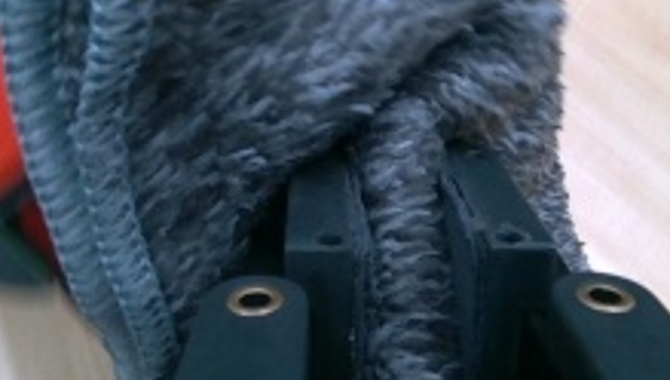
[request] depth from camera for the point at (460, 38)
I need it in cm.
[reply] approximately 9 centimeters
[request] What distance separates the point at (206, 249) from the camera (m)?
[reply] approximately 0.09 meters
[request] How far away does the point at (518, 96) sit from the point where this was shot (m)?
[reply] approximately 0.09 meters
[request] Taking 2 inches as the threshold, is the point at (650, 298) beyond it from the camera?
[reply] yes
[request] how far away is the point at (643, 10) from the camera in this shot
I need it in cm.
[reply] approximately 29 centimeters
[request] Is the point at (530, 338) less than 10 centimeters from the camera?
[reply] yes
